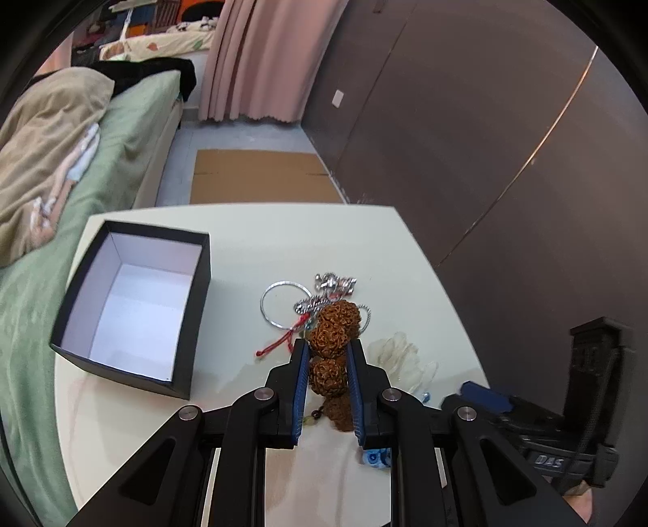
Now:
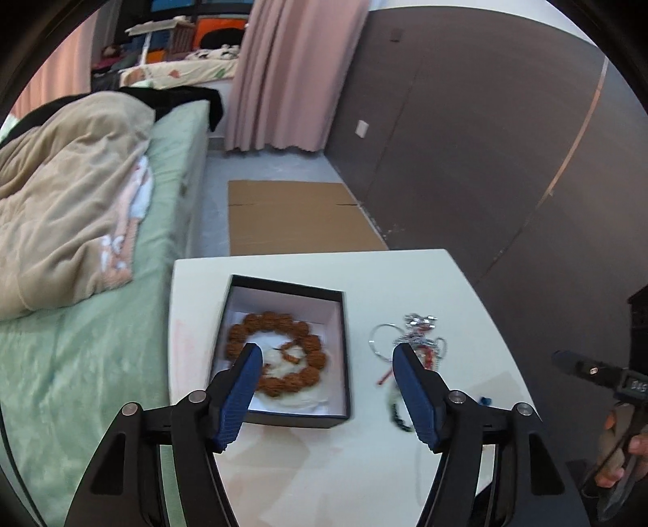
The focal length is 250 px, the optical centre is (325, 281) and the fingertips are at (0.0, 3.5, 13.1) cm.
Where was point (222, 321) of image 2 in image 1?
[82, 266]
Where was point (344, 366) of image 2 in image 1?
[183, 319]
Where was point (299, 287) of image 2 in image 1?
[167, 230]
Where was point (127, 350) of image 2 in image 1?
[37, 303]
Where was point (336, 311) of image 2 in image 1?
[198, 256]
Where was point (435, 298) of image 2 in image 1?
[378, 265]
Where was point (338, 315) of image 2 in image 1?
[197, 262]
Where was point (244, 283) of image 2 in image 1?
[118, 229]
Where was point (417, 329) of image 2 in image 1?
[329, 293]
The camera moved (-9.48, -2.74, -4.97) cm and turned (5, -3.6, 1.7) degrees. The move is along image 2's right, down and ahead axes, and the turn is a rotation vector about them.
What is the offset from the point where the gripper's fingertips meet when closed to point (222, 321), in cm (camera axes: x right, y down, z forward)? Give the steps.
Match in image 1: (82, 266)
Lens distortion: too large to triangulate
Depth by eye ≈ 18.6 cm
Right of the camera ≈ -8.3 cm
Down from the camera ≈ 3.2 cm
Offset = (right, down, depth) − fingertips = (-8.3, 3.2, 18.6) − (0.0, 3.5, 13.1) = (-8.3, -0.3, 5.5) cm
Between the fingers? no
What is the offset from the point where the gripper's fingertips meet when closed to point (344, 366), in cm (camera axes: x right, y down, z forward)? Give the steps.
Match in image 1: (183, 319)
Lens distortion: too large to triangulate
Depth by eye ≈ 19.0 cm
Right of the camera ≈ 1.5 cm
Down from the camera ≈ 6.7 cm
Offset = (right, down, depth) − fingertips = (1.5, 6.7, 19.0) − (0.0, 3.5, 13.1) = (1.5, 3.2, 5.9) cm
Between the fingers? no
